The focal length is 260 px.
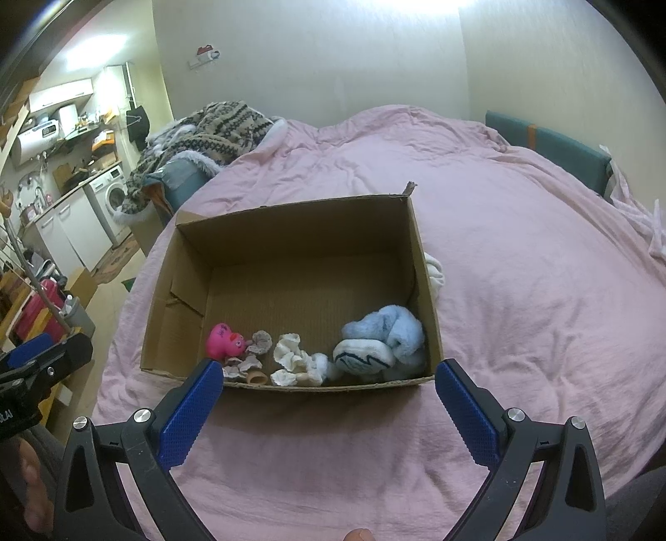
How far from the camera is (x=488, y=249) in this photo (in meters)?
0.395

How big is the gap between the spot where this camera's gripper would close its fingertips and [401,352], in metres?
0.102

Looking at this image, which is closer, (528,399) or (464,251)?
(528,399)

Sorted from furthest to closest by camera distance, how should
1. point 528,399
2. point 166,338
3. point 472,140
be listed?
point 472,140, point 166,338, point 528,399

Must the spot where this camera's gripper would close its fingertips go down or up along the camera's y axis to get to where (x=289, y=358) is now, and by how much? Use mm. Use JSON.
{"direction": "down", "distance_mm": 28}

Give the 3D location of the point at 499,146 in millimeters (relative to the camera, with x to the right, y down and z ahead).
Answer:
(824, -697, 913)

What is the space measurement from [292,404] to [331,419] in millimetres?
46

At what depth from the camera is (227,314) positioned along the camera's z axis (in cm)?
33.2

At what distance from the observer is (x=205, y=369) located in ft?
0.309

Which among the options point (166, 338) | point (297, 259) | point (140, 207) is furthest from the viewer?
point (140, 207)

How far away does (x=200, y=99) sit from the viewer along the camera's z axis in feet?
4.118

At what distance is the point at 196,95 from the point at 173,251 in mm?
1783

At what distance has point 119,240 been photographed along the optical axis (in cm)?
210.0

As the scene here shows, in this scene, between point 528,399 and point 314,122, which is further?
point 314,122

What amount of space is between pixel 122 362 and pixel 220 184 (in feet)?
1.793

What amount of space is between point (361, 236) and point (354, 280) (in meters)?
0.058

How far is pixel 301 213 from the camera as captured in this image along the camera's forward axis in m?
0.274

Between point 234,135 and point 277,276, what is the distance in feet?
2.513

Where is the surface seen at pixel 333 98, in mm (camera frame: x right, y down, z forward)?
(16, -1258, 1363)

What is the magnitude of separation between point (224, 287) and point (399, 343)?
26.1 centimetres

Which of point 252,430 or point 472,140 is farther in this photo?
point 472,140

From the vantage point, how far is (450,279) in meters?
0.358

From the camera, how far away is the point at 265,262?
361mm

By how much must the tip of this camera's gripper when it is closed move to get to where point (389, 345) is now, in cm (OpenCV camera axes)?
(5.1, 1.4, 9.1)

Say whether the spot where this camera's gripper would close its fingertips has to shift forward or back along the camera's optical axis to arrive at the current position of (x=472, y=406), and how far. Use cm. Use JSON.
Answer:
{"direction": "back", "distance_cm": 5.9}

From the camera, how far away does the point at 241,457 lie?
21.0cm

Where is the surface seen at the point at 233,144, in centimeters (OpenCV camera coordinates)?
(-34.1, -50.3, 74.9)
